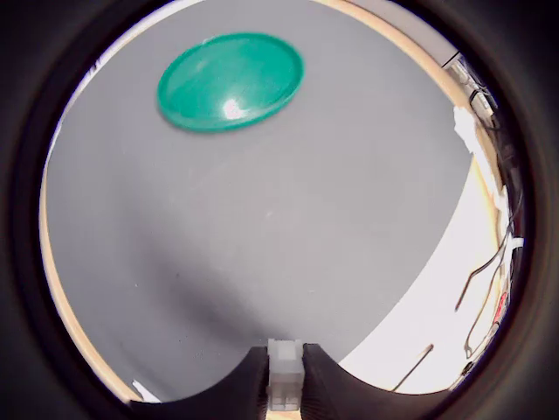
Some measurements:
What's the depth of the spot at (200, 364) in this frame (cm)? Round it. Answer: 10cm
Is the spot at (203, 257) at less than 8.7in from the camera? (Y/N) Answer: Y
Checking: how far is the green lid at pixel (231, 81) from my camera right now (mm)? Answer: 111mm
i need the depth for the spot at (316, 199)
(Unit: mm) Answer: 112mm
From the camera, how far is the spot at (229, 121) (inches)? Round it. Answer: 4in
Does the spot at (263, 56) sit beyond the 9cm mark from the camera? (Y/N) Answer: Y
